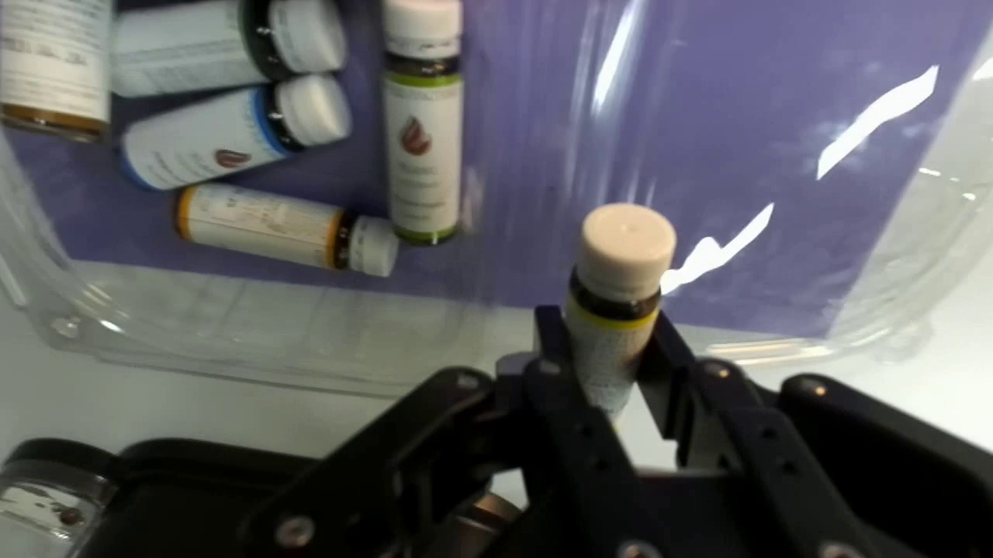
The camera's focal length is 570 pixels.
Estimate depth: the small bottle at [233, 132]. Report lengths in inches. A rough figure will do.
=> approx. 7 in
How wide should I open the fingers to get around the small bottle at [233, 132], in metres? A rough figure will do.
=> approx. 0.02 m
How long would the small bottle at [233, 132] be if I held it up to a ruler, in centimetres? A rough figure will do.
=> approx. 8 cm
